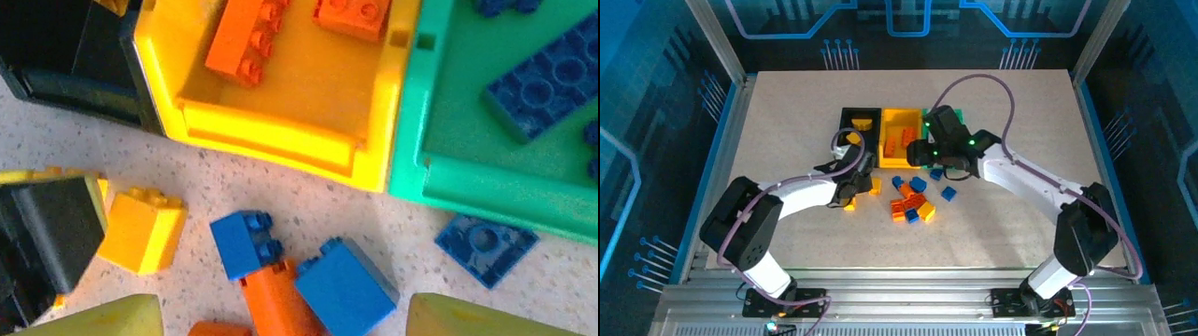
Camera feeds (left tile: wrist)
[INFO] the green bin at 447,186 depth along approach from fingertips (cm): 9.7
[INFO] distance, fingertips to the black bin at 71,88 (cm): 22.2
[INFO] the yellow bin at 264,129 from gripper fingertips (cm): 13.2
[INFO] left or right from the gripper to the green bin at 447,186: right
